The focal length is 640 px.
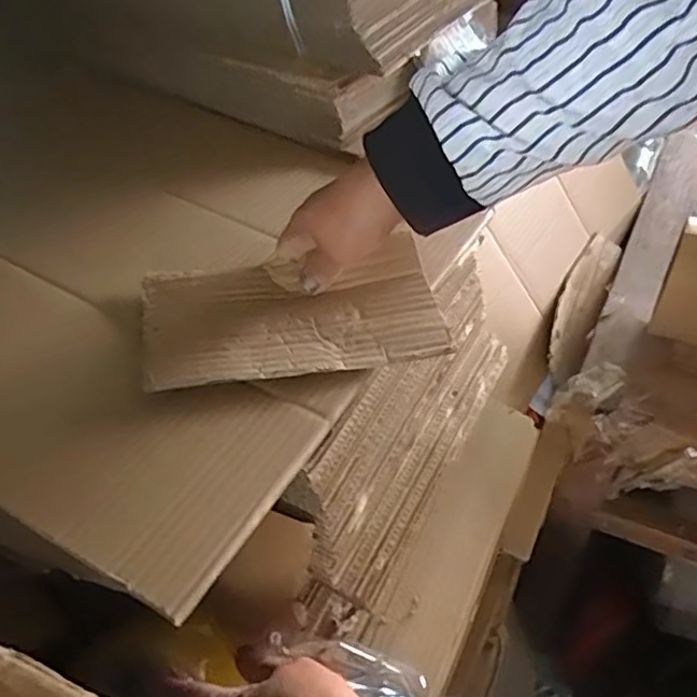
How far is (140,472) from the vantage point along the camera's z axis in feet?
1.229

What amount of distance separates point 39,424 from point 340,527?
22.9 cm

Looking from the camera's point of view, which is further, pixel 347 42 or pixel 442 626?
pixel 347 42

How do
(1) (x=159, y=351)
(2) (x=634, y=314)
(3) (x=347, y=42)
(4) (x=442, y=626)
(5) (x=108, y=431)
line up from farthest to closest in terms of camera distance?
(2) (x=634, y=314) > (3) (x=347, y=42) > (4) (x=442, y=626) > (1) (x=159, y=351) > (5) (x=108, y=431)

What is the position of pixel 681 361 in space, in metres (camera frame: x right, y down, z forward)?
(0.385, 0.016, 0.754)

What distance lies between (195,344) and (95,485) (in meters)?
0.120

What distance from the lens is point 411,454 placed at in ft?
1.633

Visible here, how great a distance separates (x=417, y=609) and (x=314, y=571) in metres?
0.126

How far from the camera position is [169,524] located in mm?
352

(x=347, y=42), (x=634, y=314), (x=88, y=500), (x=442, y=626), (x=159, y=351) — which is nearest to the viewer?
(x=88, y=500)

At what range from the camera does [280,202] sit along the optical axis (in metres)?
0.606

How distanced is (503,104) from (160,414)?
0.282 meters

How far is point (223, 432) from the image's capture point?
39.9cm

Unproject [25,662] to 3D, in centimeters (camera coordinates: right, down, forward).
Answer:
(-14.9, 14.4, 29.0)

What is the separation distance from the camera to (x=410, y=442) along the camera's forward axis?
1.615ft

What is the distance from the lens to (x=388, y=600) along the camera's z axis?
0.504m

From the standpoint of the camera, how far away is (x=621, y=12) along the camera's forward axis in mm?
353

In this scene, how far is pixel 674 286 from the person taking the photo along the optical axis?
2.443 ft

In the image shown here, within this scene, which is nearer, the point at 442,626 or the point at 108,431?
the point at 108,431

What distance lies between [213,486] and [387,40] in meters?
0.476

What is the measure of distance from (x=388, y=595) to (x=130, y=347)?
0.909 ft

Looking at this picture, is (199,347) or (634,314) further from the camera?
(634,314)

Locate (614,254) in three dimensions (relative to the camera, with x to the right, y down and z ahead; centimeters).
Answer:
(38.9, -13.7, 95.7)
